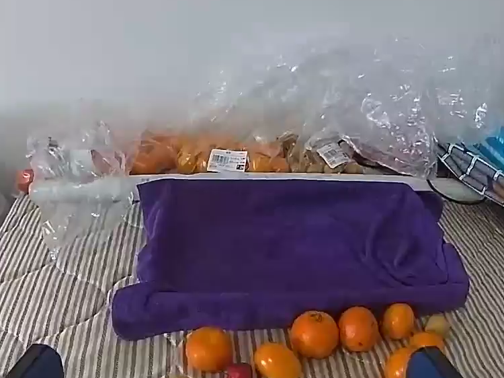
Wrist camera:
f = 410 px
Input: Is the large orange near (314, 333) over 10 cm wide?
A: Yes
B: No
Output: B
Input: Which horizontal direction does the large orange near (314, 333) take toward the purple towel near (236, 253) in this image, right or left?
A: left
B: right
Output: A
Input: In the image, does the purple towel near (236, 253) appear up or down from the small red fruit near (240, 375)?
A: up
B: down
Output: A
